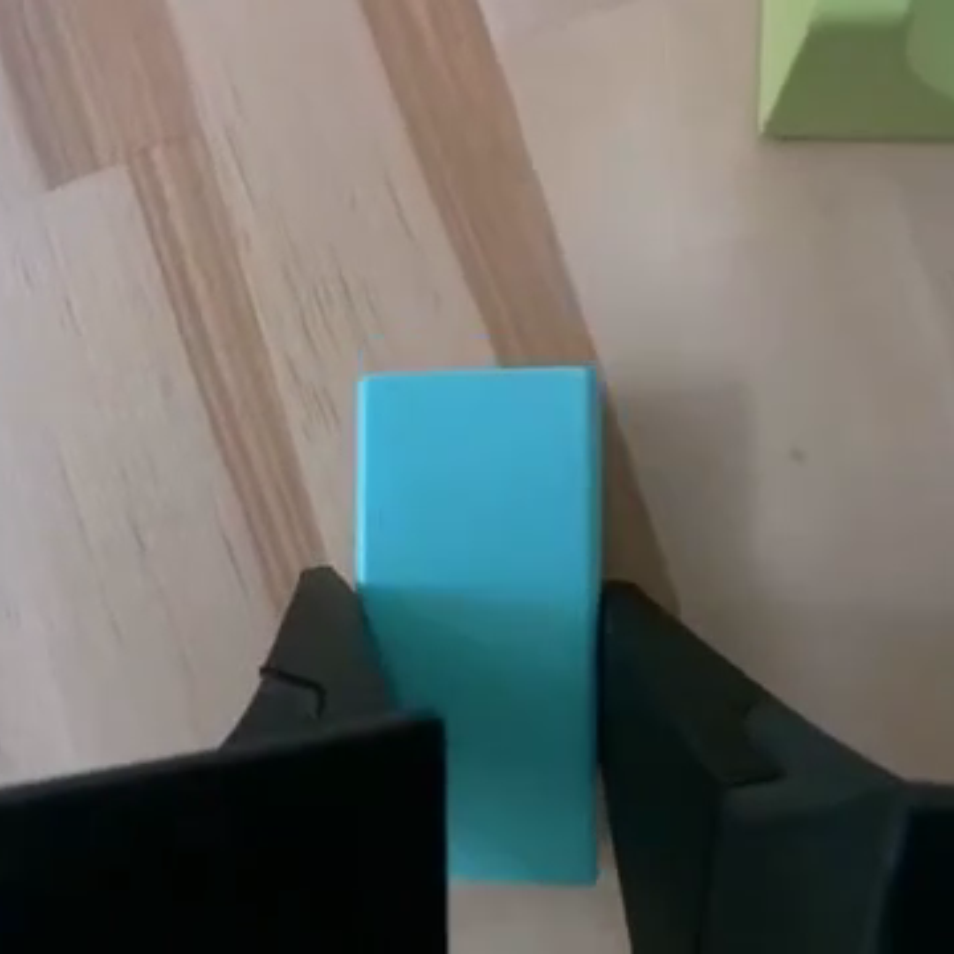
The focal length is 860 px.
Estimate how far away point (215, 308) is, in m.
0.121
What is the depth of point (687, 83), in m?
0.114
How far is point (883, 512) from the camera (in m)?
0.108
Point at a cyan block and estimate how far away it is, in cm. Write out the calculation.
Pixel: (478, 438)
Endpoints: (477, 372), (477, 878)
Size in the image = 878 - 372 = 506 px
True size ≈ 5.6 cm
Depth = focal length × true size / size in the image = 860 × 5.6 / 506 = 9.5 cm
